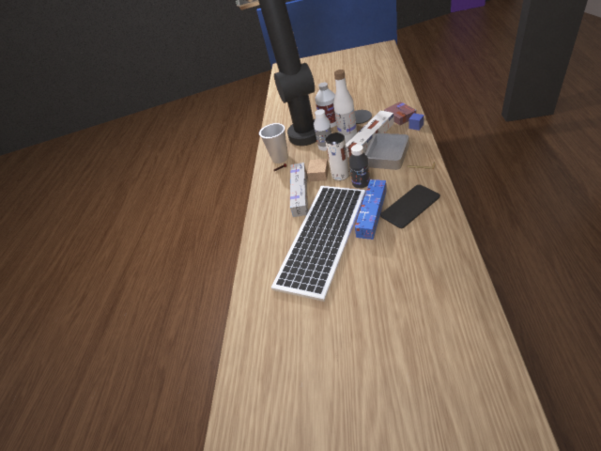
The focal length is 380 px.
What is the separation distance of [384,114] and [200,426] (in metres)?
1.271

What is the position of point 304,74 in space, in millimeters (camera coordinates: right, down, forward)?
(13, -450, 1124)

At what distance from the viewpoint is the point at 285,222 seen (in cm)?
102.5

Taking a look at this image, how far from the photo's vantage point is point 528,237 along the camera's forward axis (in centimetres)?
164.3

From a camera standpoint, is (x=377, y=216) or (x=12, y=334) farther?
(x=12, y=334)

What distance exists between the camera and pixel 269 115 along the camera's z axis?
1458mm

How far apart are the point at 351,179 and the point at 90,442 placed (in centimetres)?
136.7

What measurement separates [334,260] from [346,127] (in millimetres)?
482

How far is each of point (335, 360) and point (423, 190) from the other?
0.508 m

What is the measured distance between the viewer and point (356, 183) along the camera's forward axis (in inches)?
41.35

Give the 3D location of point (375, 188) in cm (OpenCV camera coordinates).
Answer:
(19.6, -9.7, 98.8)

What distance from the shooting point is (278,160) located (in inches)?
47.66

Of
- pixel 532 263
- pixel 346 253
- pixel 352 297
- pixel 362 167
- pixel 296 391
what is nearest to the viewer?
pixel 296 391

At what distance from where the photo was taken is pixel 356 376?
699 mm

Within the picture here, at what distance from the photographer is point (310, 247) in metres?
0.920

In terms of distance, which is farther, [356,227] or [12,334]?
[12,334]

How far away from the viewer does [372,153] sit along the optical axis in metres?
1.153

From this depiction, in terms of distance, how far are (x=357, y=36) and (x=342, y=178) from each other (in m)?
0.955

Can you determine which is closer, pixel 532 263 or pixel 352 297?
pixel 352 297

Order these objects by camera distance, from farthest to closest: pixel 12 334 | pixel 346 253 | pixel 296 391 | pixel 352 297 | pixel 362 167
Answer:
pixel 12 334 → pixel 362 167 → pixel 346 253 → pixel 352 297 → pixel 296 391

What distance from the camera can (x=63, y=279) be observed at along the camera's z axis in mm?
2062

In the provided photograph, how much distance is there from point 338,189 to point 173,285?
3.851 feet

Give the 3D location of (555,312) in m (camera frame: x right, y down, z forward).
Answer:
(0.943, 0.321, 1.393)
